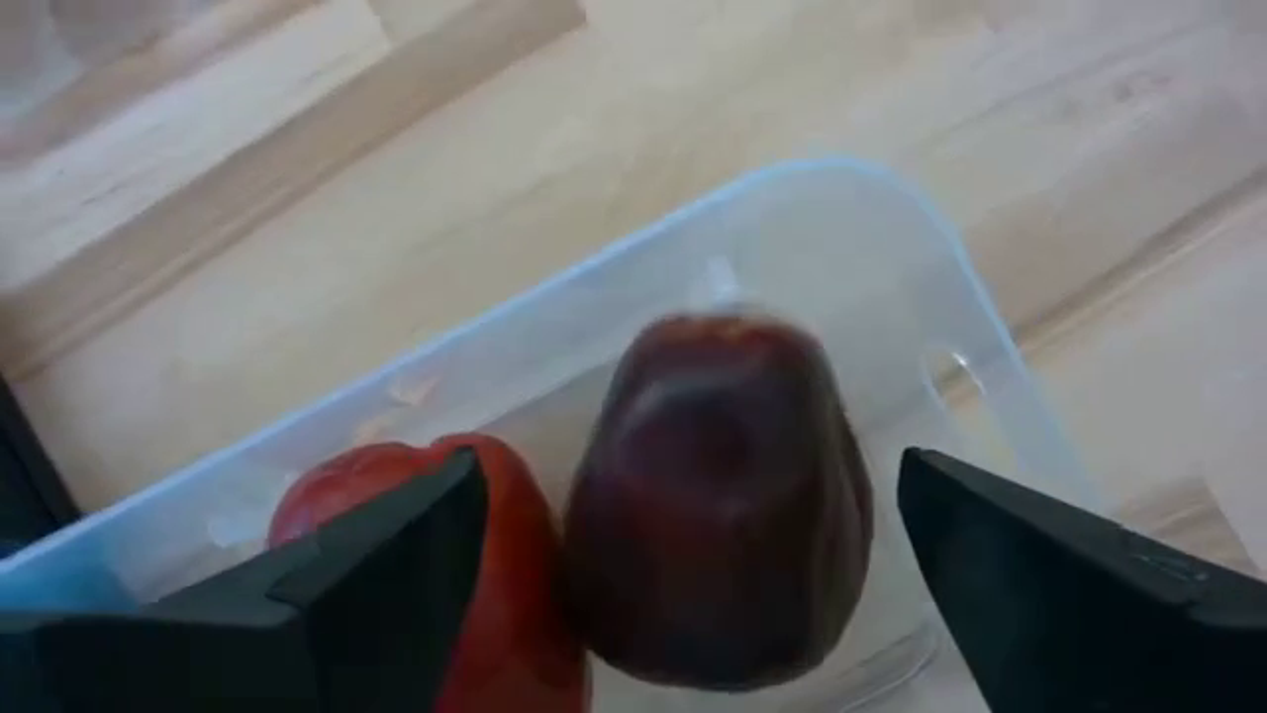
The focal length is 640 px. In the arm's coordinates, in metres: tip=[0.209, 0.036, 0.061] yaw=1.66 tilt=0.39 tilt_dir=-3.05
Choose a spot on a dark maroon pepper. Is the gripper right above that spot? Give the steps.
Dark maroon pepper: pixel (719, 508)
Where the gripper would land: (698, 475)
Error right in the image ≈ 0.003 m
Error up in the image ≈ -0.004 m
Image right, in the arm's axes = (cos(yaw), sin(yaw)) = (cos(1.66), sin(1.66)) = (-0.089, 0.996)
Image up, in the arm's axes = (-sin(yaw), cos(yaw)) = (-0.996, -0.089)
Move = error right * image right + error up * image up = 0.003 * (-0.089, 0.996) + (-0.004) * (-0.996, -0.089) = (0.004, 0.003) m
Target = tip + move = (0.209, 0.036) + (0.004, 0.003) = (0.213, 0.039) m
Distance to move = sqrt(0.004^2 + 0.003^2) = 0.005 m
Lined up (within 0.02 m)? 0.005 < 0.02, so yes
